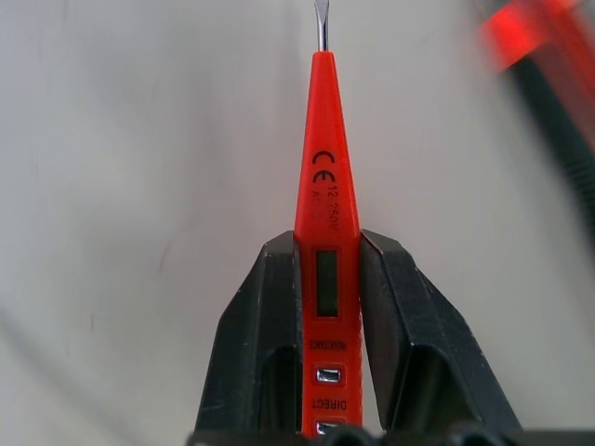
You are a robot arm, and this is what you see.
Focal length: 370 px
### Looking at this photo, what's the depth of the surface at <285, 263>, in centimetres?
I'd say 7.9 centimetres.

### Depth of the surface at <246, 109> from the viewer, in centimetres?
About 12.1 centimetres.

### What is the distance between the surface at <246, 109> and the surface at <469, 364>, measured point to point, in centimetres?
9.7 centimetres

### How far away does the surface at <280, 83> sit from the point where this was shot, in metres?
0.121 metres, roughly.

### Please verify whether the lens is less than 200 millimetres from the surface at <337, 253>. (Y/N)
Y

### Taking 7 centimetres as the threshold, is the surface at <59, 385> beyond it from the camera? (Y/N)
Y

